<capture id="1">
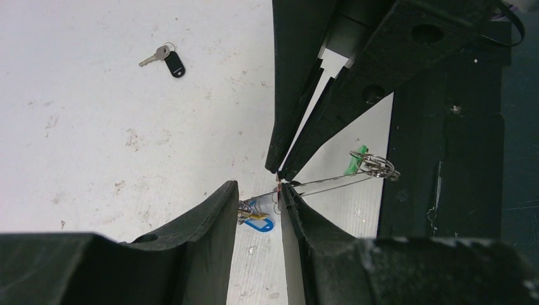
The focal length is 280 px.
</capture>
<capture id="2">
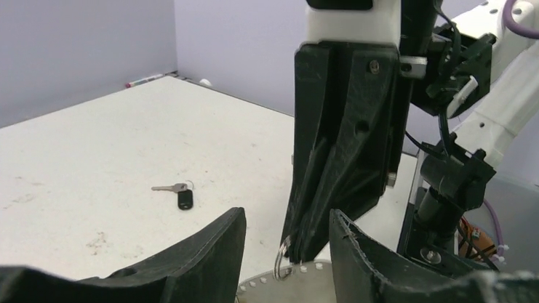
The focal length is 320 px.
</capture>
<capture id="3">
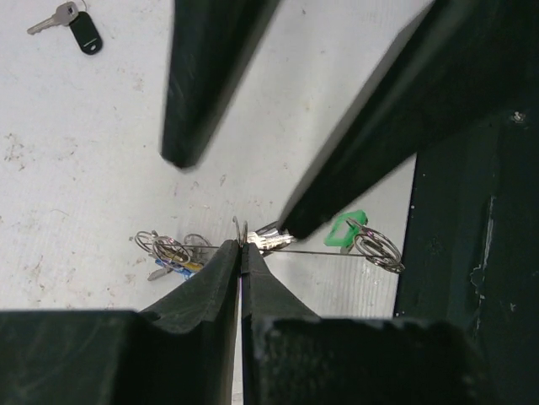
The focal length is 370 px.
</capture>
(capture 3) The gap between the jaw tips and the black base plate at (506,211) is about 25.3 cm.
